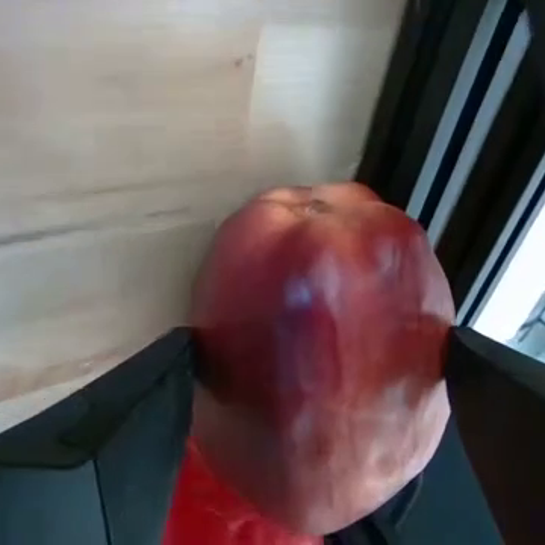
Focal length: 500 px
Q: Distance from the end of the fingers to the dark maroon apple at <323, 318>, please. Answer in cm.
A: Measured at the fingertips, my distance to the dark maroon apple at <323, 318> is 2.1 centimetres.
